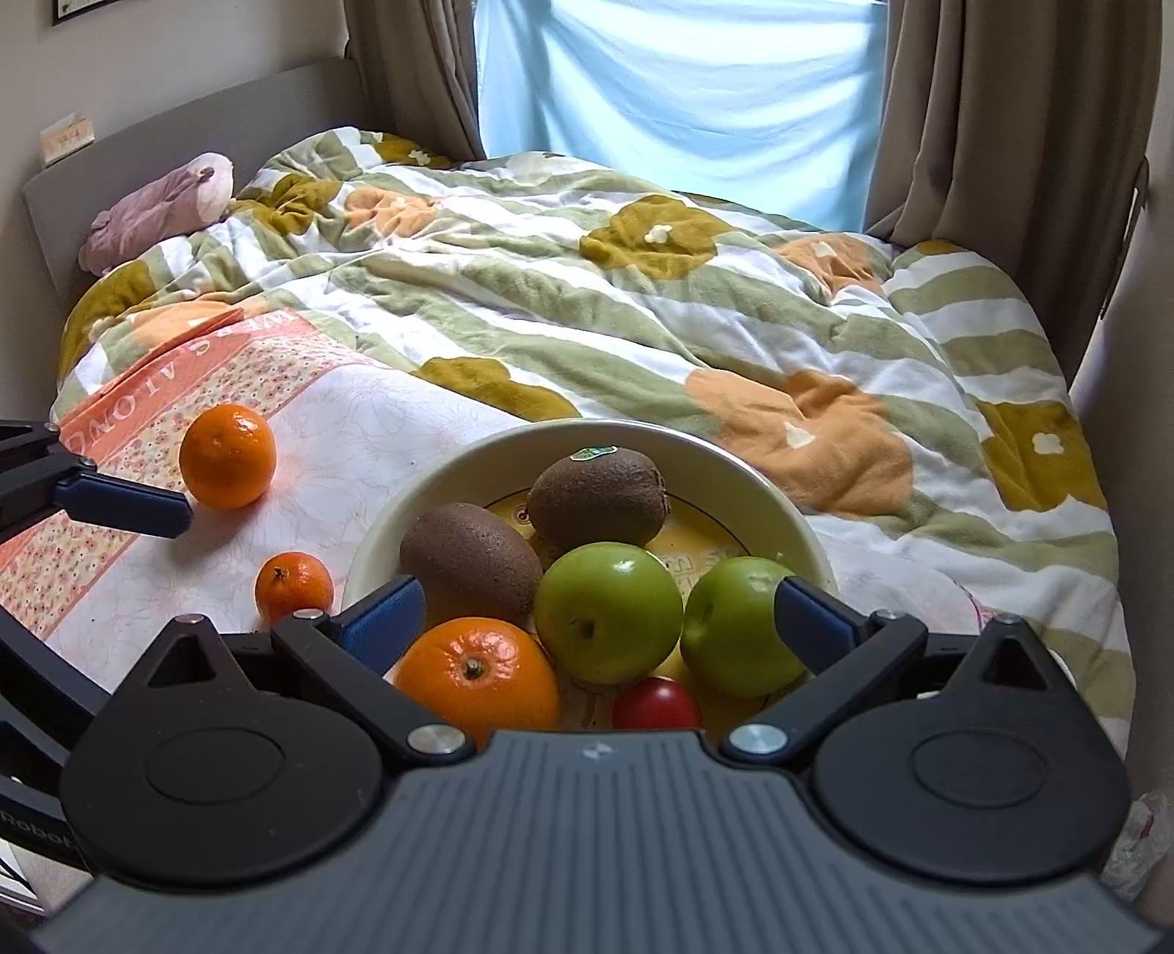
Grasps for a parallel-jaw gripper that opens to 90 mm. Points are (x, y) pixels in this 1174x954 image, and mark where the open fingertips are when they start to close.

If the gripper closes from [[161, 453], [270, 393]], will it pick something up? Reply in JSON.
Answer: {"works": false, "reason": "misses"}

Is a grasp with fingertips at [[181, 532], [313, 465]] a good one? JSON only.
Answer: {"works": false, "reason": "slips"}

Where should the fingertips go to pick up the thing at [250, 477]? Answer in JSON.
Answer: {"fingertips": [[172, 498], [292, 429]]}

